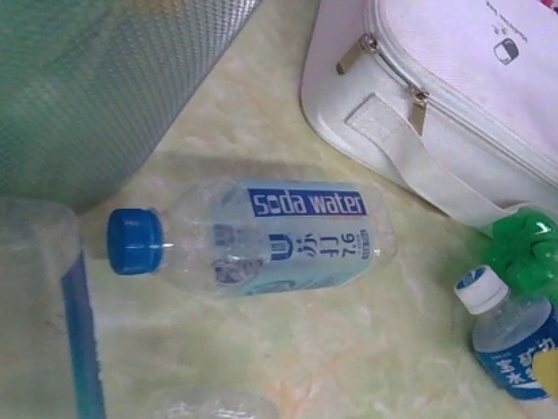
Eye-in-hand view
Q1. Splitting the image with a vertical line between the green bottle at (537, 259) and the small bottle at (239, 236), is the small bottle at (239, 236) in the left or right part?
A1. left

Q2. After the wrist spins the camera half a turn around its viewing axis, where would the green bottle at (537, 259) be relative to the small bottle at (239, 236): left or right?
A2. left

